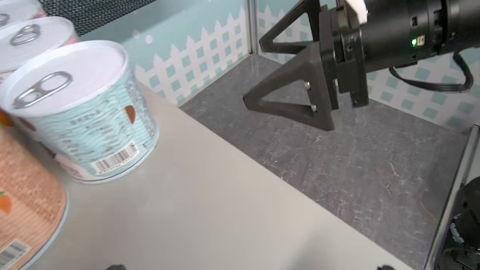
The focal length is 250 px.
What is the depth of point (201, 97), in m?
0.81
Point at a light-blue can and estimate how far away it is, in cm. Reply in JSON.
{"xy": [75, 100], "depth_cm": 14.0}
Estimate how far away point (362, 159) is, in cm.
60.2
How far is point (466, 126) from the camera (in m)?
0.66
